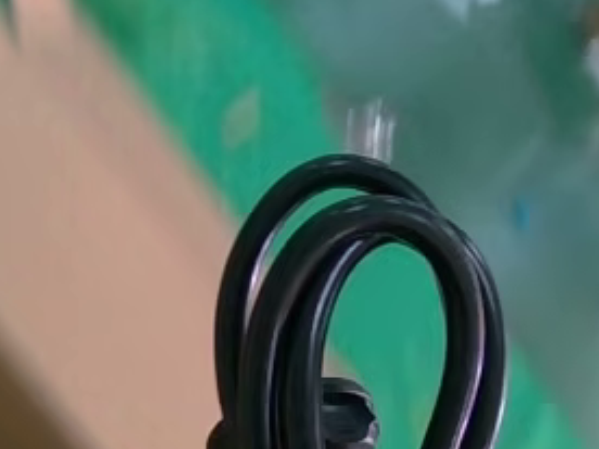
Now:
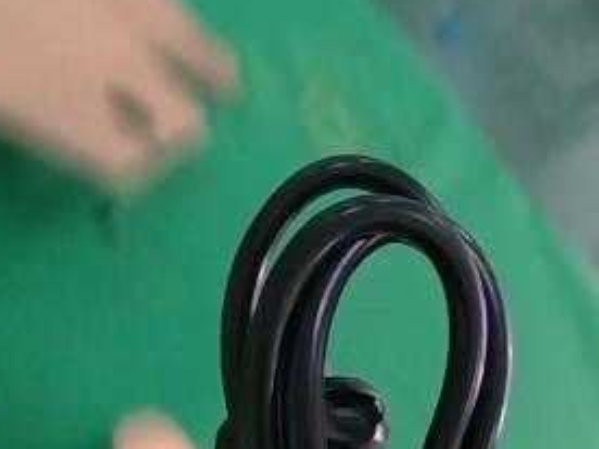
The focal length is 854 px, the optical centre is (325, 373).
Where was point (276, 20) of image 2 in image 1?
[393, 330]
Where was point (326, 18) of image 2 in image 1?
[436, 319]
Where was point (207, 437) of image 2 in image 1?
out of view
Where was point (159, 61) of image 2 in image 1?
hidden
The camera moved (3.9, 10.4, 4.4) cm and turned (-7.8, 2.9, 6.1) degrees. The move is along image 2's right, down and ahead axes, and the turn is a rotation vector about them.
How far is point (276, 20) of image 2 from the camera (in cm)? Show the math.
Match in image 1: (393, 330)
Lens distortion: small
With the camera's turn undone = (393, 330) rotated by (7.8, -2.9, -6.1) degrees = (339, 208)
Parallax in y = 208 − 20 = 188 px
Pixels from centre = 208 − 373 = -165 px
Depth = (focal length × move down − pixels from centre × move ahead) / parallax = (854 × 10.4 − (-165) × 4.4) / 188 = (8881.6 − (-726)) / 188 = 9607.6 / 188 = 51.1 cm
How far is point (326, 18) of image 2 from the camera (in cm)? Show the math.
Match in image 1: (436, 319)
Lens distortion: small
With the camera's turn undone = (436, 319) rotated by (7.8, -2.9, -6.1) degrees = (381, 192)
Parallax in y = 192 − 18 = 174 px
Pixels from centre = 192 − 373 = -181 px
Depth = (focal length × move down − pixels from centre × move ahead) / parallax = (854 × 10.4 − (-181) × 4.4) / 174 = (8881.6 − (-796.4)) / 174 = 9678 / 174 = 55.6 cm
